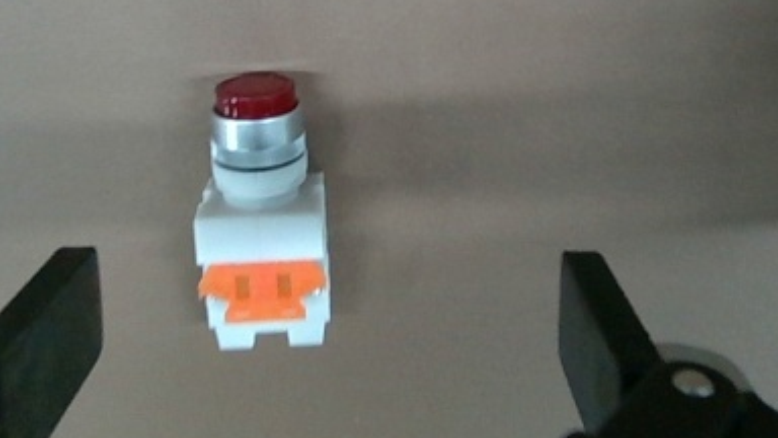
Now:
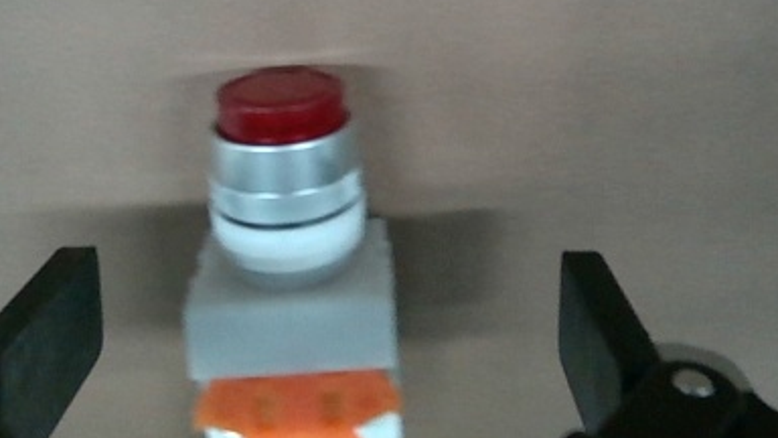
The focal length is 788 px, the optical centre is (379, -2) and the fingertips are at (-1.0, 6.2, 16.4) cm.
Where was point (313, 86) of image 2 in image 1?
[276, 84]
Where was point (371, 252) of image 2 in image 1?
[311, 187]
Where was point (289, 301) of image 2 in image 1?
[257, 216]
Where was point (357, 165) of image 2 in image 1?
[303, 133]
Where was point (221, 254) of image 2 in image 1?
[216, 186]
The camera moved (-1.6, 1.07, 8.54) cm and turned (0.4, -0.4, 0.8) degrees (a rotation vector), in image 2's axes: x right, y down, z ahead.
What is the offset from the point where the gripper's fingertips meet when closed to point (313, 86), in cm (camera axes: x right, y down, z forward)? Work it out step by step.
Same point in image 1: (276, 84)
Lens distortion: small
Corrected for the turn = (276, 84) rotated by (-0.4, 0.4, -0.8) degrees = (283, 91)
Shift in x = 283 - 313 = -30 px
Pixels from centre = 283 - 379 = -96 px
Depth = (focal length * move right - pixels from centre * move ahead) / shift = (788 * (-1.6) - (-96) * 8.54) / (-30) = (-1260.8 - (-819.84)) / (-30) = -440.96 / (-30) = 14.7 cm
Right of the camera = (x - centre x) * depth / focal length = (313 - 379) * 14.7 / 788 = -1.2 cm
Down from the camera = (y - centre y) * depth / focal length = (86 - (-2)) * 14.7 / 788 = 1.6 cm
Offset = (right, down, depth) - fingertips = (-1.2, 1.6, 14.7) - (-1.0, 6.2, 16.4) = (-0.2, -4.6, -1.7) cm
Would closing now pinch that exact spot? no
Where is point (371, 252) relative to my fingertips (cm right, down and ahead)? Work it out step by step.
Same point in image 1: (311, 187)
Lens distortion: small
Corrected for the turn = (311, 187) rotated by (-0.4, 0.4, -0.8) degrees = (319, 194)
Shift in y = 194 - 252 = -58 px
Pixels from centre = 194 - (-2) = 196 px
Depth = (focal length * move down - pixels from centre * move ahead) / shift = (788 * 1.07 - 196 * 8.54) / (-58) = (843.16 - 1673.84) / (-58) = -830.68 / (-58) = 14.3 cm
Right of the camera = (x - centre x) * depth / focal length = (371 - 379) * 14.3 / 788 = -0.1 cm
Down from the camera = (y - centre y) * depth / focal length = (252 - (-2)) * 14.3 / 788 = 4.6 cm
Offset = (right, down, depth) - fingertips = (-0.1, 4.6, 14.3) - (-1.0, 6.2, 16.4) = (0.9, -1.6, -2.1) cm
Would closing now pinch that exact spot? maybe
